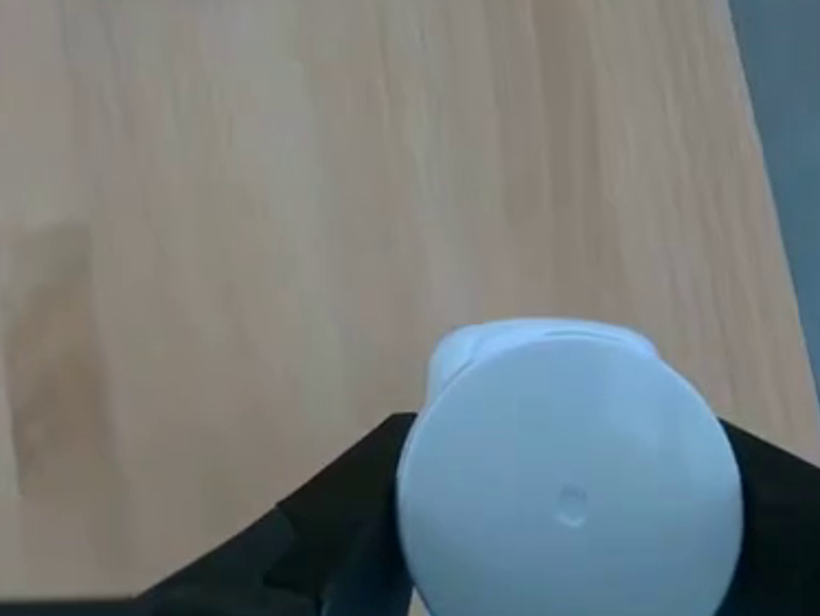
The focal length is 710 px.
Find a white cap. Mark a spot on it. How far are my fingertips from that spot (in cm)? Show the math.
Where the fingertips would meet: at (551, 450), depth ≈ 10.9 cm
White cap: at (573, 476), depth ≈ 7.7 cm
Ahead = object depth − fingertip depth = 7.7 − 10.9 = -3.2 cm
Right of the fingertips ≈ -0.1 cm
Down from the fingertips ≈ -0.2 cm
Total distance = √(ahead² + right² + down²) = √((-3.2)² + (-0.1)² + (-0.2)²) = 3.2 cm
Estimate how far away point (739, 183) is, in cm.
21.1
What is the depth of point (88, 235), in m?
0.18
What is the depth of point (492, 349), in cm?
8.3
